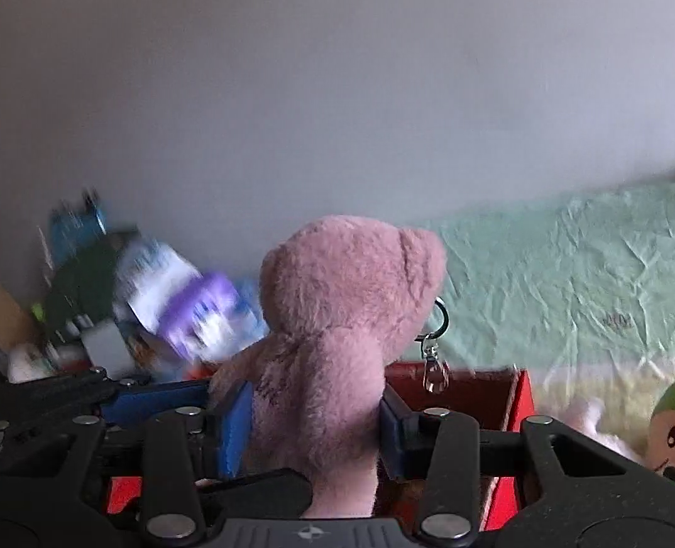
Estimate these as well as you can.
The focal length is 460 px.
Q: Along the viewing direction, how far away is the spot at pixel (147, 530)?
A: 0.053 m
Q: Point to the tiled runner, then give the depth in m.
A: I'd need a view that shows the tiled runner, and this one doesn't.
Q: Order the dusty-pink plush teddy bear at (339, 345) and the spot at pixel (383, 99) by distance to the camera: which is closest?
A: The dusty-pink plush teddy bear at (339, 345)
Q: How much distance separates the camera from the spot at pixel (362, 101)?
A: 0.595 m
